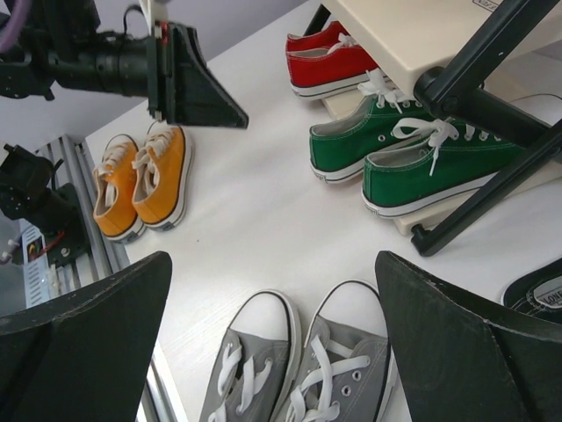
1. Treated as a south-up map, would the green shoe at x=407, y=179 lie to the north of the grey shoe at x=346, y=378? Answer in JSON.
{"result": "no"}
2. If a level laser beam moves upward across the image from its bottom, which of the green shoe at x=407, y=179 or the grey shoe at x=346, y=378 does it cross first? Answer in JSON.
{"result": "the grey shoe"}
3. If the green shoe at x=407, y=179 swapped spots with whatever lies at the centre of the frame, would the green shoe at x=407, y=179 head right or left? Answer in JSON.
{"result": "left"}
